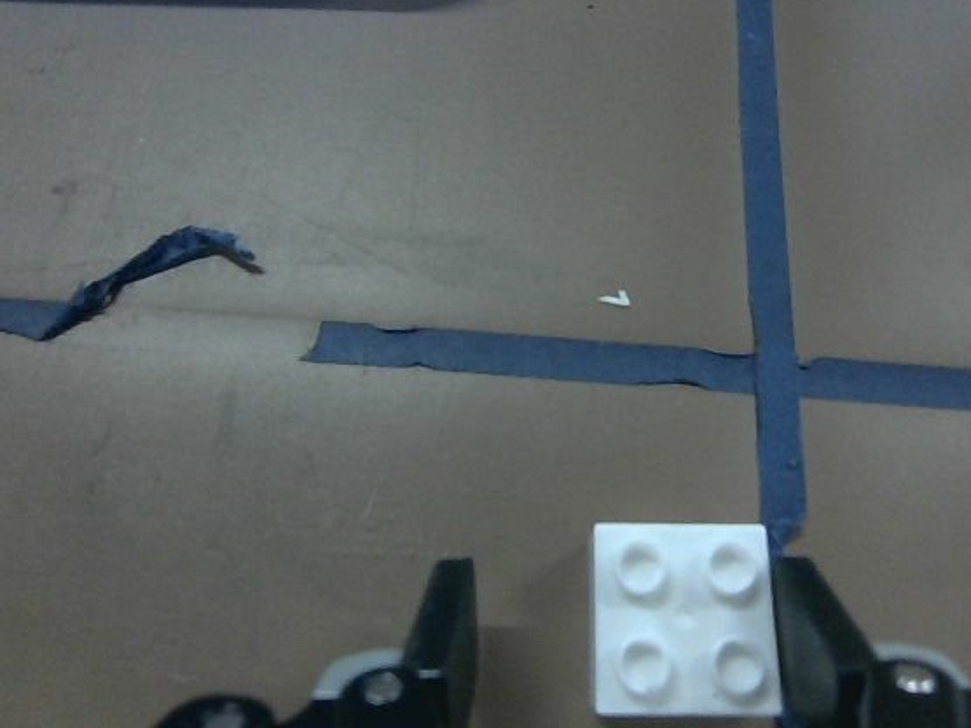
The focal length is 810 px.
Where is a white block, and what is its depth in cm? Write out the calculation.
Location: (685, 632)
Edges: (594, 619), (772, 619)
Apparent size = 772 - 594 = 178 px
Physical size ≈ 3.1 cm
Depth = focal length × physical size / apparent size = 810 × 3.1 / 178 = 14.1 cm
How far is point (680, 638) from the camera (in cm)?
14.2
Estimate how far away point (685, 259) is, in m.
0.20
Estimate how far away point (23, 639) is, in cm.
15.6
